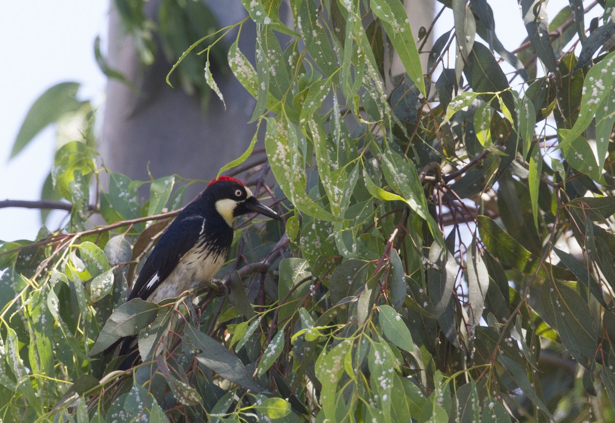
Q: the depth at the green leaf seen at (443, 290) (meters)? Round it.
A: 0.79
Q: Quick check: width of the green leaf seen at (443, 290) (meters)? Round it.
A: 0.02
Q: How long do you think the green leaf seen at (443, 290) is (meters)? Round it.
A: 0.08
